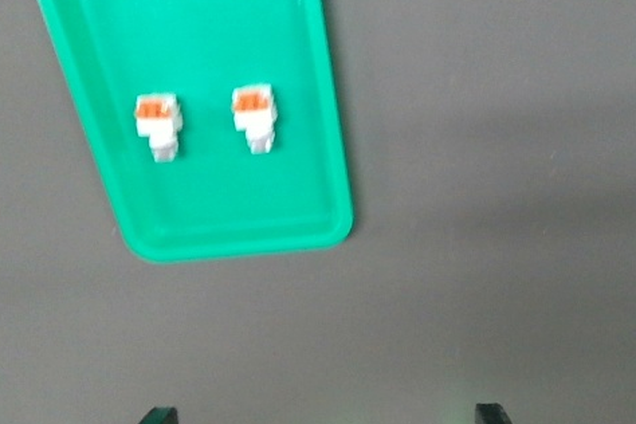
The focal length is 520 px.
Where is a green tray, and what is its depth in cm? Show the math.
Position in the image: (195, 10)
Endpoints: (76, 106), (330, 67)
Apparent size = √((330 - 76)² + (106 - 67)²) = 257 px
Physical size ≈ 26.4 cm
Depth = focal length × physical size / apparent size = 520 × 26.4 / 257 = 53.4 cm
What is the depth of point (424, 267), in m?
0.612
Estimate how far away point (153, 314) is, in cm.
67.1
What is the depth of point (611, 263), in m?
0.593
